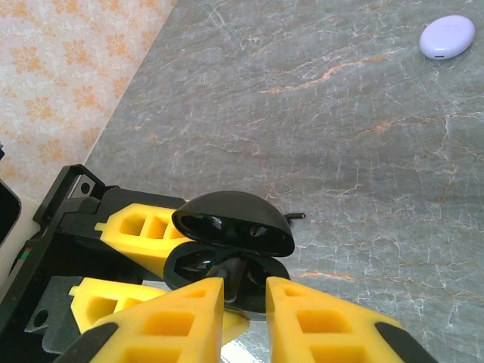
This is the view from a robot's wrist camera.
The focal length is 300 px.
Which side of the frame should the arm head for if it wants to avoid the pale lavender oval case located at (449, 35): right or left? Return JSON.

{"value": "left"}

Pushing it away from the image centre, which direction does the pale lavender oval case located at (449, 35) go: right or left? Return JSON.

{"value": "right"}

